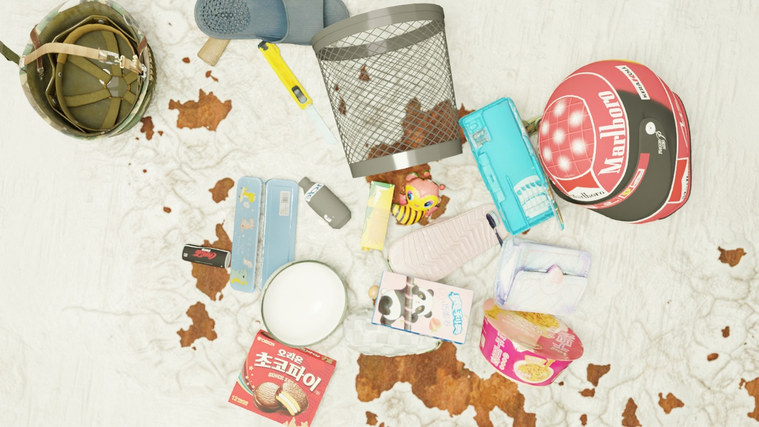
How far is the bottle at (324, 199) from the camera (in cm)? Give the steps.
Edge pixels: (301, 179), (345, 224)
Physical size ≈ 11.2 cm
Apparent size = √((345 - 301)² + (224 - 179)²) = 63 px
Focal length ≈ 540 px
Depth = focal length × physical size / apparent size = 540 × 11.2 / 63 = 96.0 cm
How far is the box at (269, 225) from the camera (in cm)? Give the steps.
Edge pixels: (258, 178), (250, 292)
Physical size ≈ 20.5 cm
Apparent size = √((258 - 250)² + (292 - 178)²) = 114 px
Depth = focal length × physical size / apparent size = 540 × 20.5 / 114 = 97.1 cm
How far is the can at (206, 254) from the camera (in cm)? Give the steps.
Edge pixels: (182, 250), (230, 260)
Physical size ≈ 8.8 cm
Apparent size = √((230 - 182)² + (260 - 250)²) = 49 px
Depth = focal length × physical size / apparent size = 540 × 8.8 / 49 = 97.0 cm
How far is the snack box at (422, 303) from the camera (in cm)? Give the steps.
Edge pixels: (376, 297), (469, 319)
Physical size ≈ 15.6 cm
Apparent size = √((469 - 376)² + (319 - 297)²) = 96 px
Depth = focal length × physical size / apparent size = 540 × 15.6 / 96 = 87.8 cm
